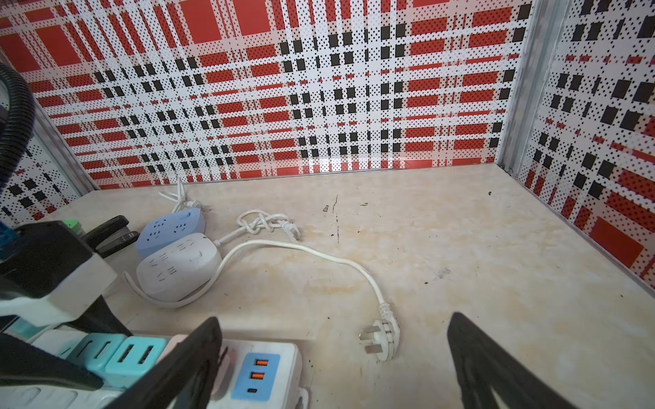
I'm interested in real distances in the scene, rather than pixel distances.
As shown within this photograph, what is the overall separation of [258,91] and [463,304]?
57.5 cm

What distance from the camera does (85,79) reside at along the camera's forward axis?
573 mm

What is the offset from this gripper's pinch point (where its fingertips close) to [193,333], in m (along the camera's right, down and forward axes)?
(-0.047, -0.006, -0.014)

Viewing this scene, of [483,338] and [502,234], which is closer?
[483,338]

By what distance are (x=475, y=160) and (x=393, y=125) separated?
219 millimetres

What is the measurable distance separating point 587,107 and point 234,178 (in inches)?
30.87

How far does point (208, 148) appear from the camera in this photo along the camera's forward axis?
654 mm

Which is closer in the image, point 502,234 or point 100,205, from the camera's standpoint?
point 502,234

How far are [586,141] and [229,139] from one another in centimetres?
75.3

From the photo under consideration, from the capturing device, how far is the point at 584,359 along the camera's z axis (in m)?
0.204

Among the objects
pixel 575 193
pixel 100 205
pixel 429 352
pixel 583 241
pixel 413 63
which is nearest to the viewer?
pixel 429 352

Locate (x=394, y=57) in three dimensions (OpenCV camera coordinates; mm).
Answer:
(137, -290, 499)

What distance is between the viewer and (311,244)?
14.73 inches

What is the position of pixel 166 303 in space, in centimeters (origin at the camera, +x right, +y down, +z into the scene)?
(-21.5, 12.7, 29.8)

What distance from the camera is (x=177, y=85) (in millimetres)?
570

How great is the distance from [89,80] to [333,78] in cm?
61.4

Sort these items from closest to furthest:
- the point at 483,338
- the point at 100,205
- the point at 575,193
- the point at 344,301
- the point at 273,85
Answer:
1. the point at 483,338
2. the point at 344,301
3. the point at 575,193
4. the point at 273,85
5. the point at 100,205

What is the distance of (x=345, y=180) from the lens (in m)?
0.544

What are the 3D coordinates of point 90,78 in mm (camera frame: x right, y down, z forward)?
(-602, -282, 571)

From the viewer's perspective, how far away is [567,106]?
41.0 cm

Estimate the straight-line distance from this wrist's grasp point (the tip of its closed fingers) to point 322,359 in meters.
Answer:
0.170

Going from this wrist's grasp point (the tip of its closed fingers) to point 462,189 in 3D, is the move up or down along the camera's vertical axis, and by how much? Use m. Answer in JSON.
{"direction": "up", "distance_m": 0.069}

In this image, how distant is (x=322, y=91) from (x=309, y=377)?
1.715 feet

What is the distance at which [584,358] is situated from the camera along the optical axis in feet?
0.672

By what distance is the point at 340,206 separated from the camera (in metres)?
0.455

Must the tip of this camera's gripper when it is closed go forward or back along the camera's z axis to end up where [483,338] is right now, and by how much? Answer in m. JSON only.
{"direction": "back", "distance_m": 0.018}

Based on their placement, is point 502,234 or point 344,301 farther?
point 502,234
